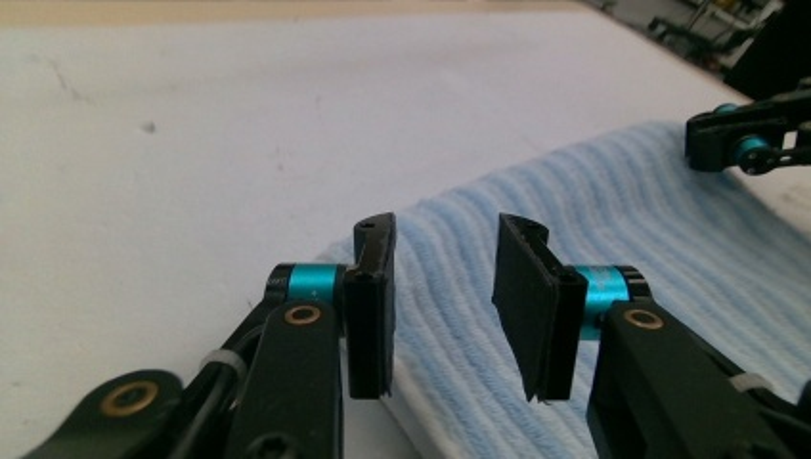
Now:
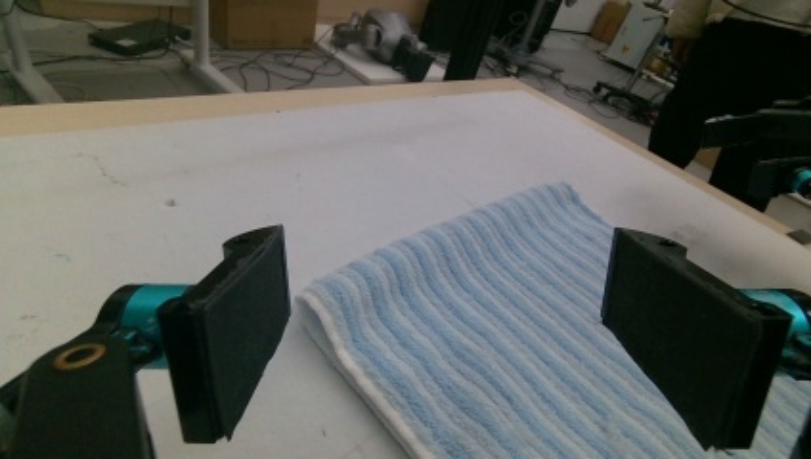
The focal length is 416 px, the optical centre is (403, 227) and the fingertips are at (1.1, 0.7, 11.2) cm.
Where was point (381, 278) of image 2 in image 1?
[432, 236]
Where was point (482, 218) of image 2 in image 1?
[565, 163]
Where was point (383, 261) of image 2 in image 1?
[434, 215]
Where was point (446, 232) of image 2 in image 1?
[517, 178]
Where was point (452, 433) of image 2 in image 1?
out of view
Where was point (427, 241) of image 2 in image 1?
[492, 190]
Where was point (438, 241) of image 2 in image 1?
[508, 190]
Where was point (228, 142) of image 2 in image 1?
[230, 53]
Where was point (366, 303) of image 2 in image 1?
[411, 267]
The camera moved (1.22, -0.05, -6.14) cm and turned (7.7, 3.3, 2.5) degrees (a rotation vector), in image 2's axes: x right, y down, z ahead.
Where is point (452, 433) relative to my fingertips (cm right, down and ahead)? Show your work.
Same point in image 1: out of view, so can't triangulate
Depth ≈ 17.4 cm
Right of the camera = (x - centre x) · depth / focal length = (452 - 403) · 17.4 / 416 = 2.0 cm
Down from the camera = (y - centre y) · depth / focal length = (433 - 227) · 17.4 / 416 = 8.6 cm
From the fingertips = (right, down, depth) - fingertips = (2.0, 8.6, 17.4) - (1.1, 0.7, 11.2) = (0.9, 7.9, 6.2) cm
Is that point where the fingertips would close? no
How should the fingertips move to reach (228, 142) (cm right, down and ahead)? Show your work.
Same point in image 1: (230, 53)
Lens distortion: small
Without the rotation = (230, 53) rotated by (-7.7, -3.3, -2.5) degrees = (204, 120)
Parallax in x = 204 - 228 = -24 px
Pixels from centre = 204 - 403 = -199 px
Depth = (focal length · move right - pixels from centre · move ahead) / parallax = (416 · 1.22 - (-199) · (-6.14)) / (-24) = (507.52 - 1221.86) / (-24) = -714.34 / (-24) = 29.8 cm
Right of the camera = (x - centre x) · depth / focal length = (228 - 403) · 29.8 / 416 = -12.5 cm
Down from the camera = (y - centre y) · depth / focal length = (142 - 227) · 29.8 / 416 = -6.1 cm
From the fingertips = (right, down, depth) - fingertips = (-12.5, -6.1, 29.8) - (1.1, 0.7, 11.2) = (-13.6, -6.8, 18.6) cm
Is that point where the fingertips would close? no
